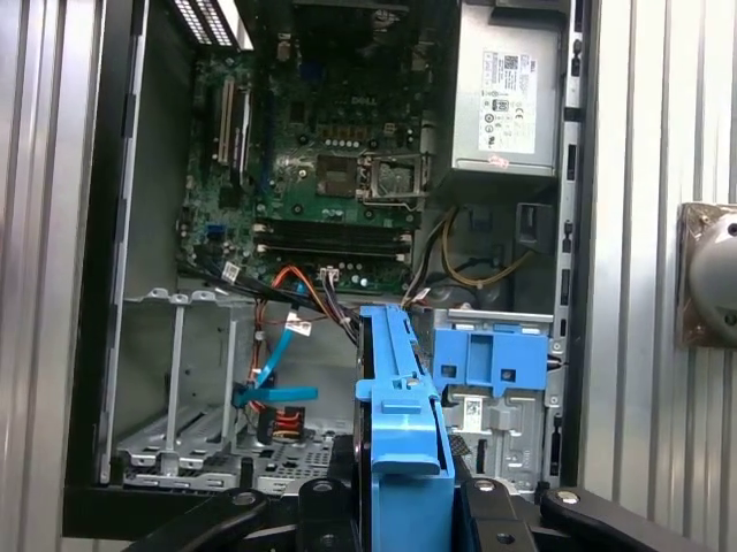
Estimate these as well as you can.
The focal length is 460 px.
Query: Which is nearest the camera out of the power supply located at (506, 92) and the motherboard located at (324, 171)? Answer in a sentence.
Result: The power supply is nearer the lens.
Query: Which is nearest the camera out of the spot at (332, 474) and the spot at (349, 388)? Answer in a sentence.
Result: The spot at (332, 474) is nearer the lens.
Query: Which is nearest the camera out of the spot at (567, 114) and the blue bracket located at (403, 438)? Answer in a sentence.
Result: The blue bracket located at (403, 438) is nearer the lens.
Query: Which is nearest the camera out of the spot at (108, 432) and the spot at (393, 209)? Answer in a sentence.
Result: The spot at (108, 432) is nearer the lens.
Query: The spot at (29, 296) is how far from the camera? (in cm) Tell me briefly.
Result: 49 cm, roughly.
Query: How far into the scene is the spot at (365, 56), counting from the camera? (in cm) Tell me briefly.
Result: Approximately 43 cm.
